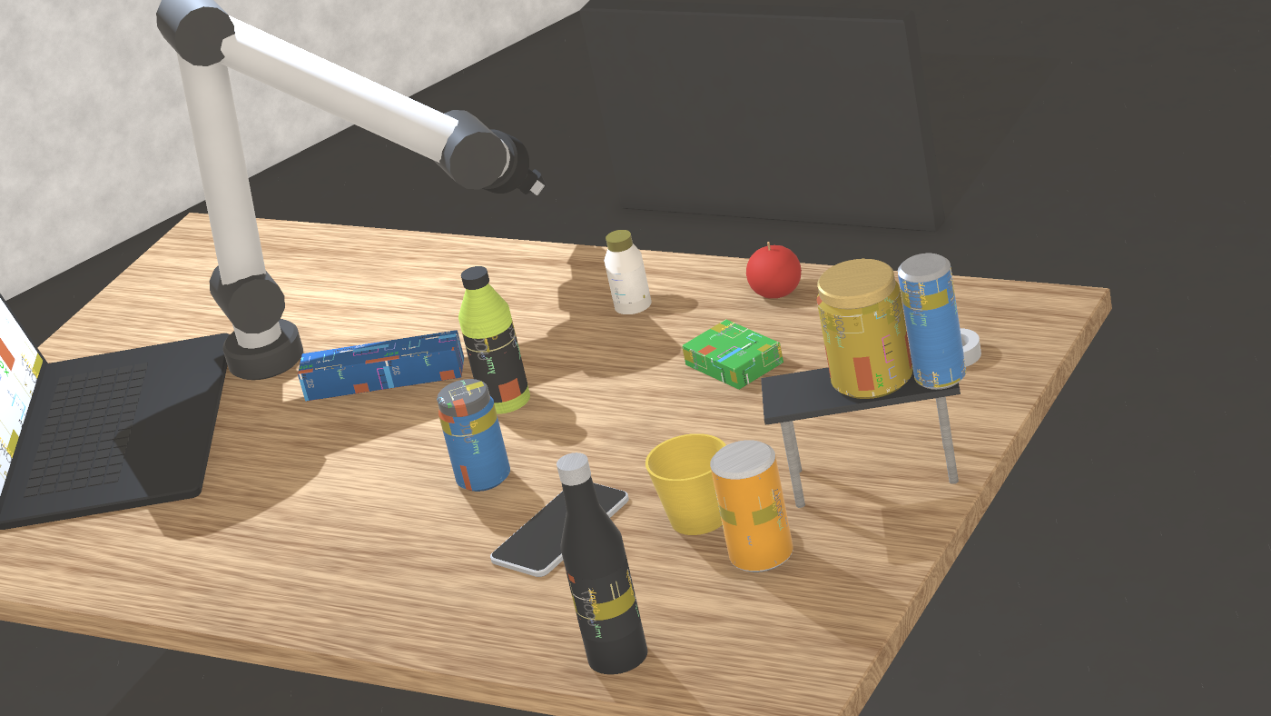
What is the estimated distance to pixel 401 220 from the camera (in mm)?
5780

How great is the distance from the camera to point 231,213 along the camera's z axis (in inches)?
131.03

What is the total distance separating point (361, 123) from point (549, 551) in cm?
59.4

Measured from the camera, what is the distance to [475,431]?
10.083 feet

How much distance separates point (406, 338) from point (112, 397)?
37.0 cm

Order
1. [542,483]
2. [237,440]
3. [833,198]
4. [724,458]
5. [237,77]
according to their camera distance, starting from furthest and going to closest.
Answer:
[237,77], [833,198], [237,440], [542,483], [724,458]

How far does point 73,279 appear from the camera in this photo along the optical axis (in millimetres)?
5827

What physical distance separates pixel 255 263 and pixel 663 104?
2.175m

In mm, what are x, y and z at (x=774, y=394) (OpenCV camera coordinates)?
(144, 38, 2953)

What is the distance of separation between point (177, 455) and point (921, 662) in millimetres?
1387

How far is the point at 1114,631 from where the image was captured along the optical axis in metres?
4.214

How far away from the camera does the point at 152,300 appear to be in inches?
143.62

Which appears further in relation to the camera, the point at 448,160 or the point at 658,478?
the point at 448,160

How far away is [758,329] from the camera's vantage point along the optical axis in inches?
130.07

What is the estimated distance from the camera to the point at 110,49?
577.9cm

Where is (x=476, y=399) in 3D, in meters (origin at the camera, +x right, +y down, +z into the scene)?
(-0.171, 0.044, 3.064)

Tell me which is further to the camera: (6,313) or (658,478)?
(6,313)
